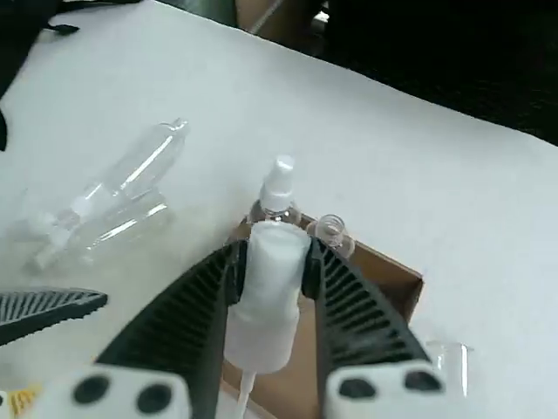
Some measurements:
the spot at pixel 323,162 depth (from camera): 47.5 centimetres
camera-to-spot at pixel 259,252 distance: 13.8 centimetres
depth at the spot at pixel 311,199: 44.4 centimetres
